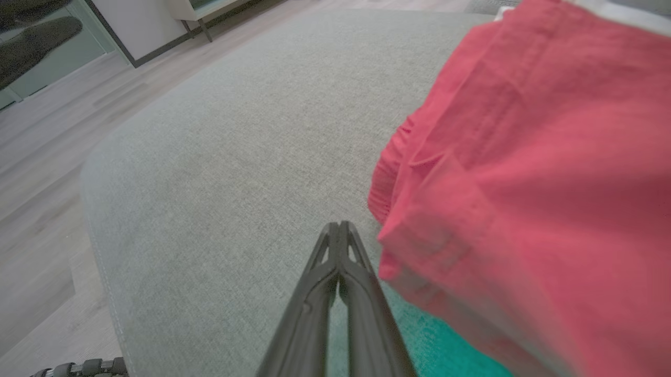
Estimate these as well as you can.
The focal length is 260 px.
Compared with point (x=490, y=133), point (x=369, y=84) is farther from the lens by 13.2 cm.
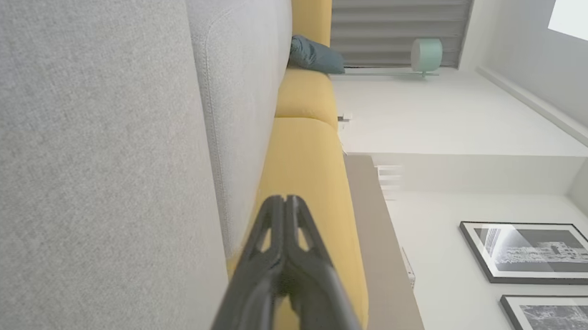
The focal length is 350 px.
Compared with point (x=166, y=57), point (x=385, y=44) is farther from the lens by 345.5 cm.
